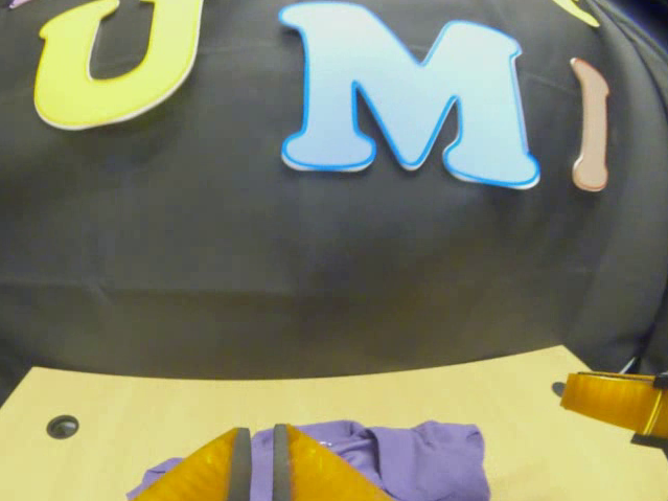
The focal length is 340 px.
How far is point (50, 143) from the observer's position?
1.246ft

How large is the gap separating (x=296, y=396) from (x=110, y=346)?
343 mm

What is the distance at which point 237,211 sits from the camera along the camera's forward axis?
17.76 inches

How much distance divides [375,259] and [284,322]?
7.08 inches

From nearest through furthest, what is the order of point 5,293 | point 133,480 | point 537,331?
point 133,480 < point 5,293 < point 537,331

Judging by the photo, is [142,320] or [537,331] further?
[537,331]

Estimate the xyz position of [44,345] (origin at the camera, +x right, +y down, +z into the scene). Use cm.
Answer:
(-56.0, 20.2, 43.8)

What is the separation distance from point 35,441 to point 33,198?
463 mm

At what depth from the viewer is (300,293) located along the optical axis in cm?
49.6

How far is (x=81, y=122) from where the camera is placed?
0.386 m

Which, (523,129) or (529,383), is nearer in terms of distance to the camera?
(523,129)

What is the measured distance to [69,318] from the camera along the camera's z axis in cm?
43.7

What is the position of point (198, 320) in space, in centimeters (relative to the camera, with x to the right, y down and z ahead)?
(-21.0, 12.3, 47.3)

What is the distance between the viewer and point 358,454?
1.145ft

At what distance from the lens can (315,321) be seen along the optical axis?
0.515 meters

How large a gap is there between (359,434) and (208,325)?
296 millimetres

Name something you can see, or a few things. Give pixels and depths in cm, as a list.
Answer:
- purple garment (433,469): 31.8 cm
- light wooden table (140,401): 40.7 cm

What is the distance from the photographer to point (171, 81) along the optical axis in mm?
401
